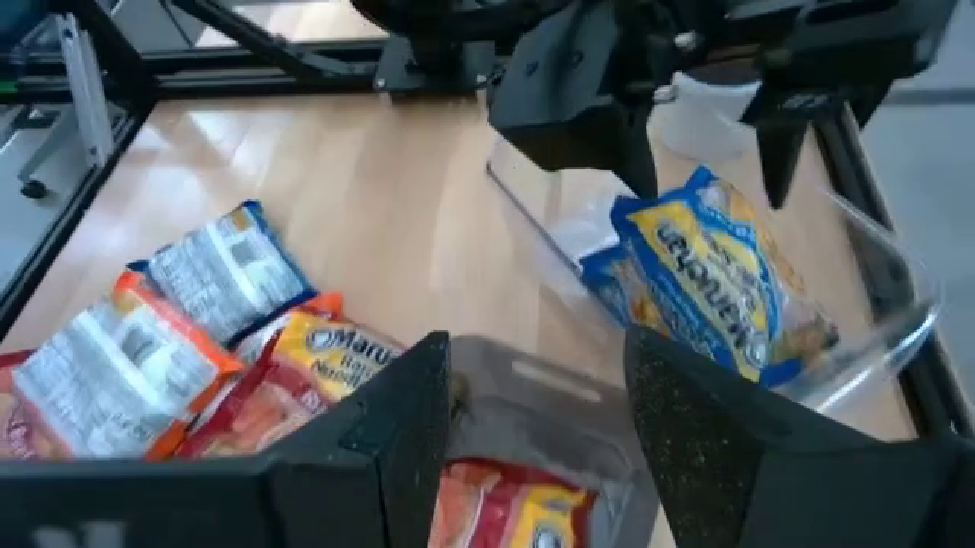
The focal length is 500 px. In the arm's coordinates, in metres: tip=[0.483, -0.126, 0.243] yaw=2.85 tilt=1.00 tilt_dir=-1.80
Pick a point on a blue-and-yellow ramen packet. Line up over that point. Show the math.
Blue-and-yellow ramen packet: at (695, 279)
Spot straight below the gripper: (546, 513)
Offset right in the image ≈ 0.090 m
Offset up in the image ≈ 0.108 m
Image right, in the arm's axes = (cos(yaw), sin(yaw)) = (cos(2.85), sin(2.85)) = (-0.958, 0.287)
Image up, in the arm's axes = (-sin(yaw), cos(yaw)) = (-0.287, -0.958)
Move = offset right × image right + offset up × image up = 0.090 × (-0.958, 0.287) + 0.108 × (-0.287, -0.958) = (-0.117, -0.078) m
Goal = tip + move = (0.483, -0.126) + (-0.117, -0.078) = (0.366, -0.204) m
Distance to move = √((-0.117)² + (-0.078)²) = 0.141 m
Lined up already (within 0.02 m)? 0.141 ≥ 0.02, so no
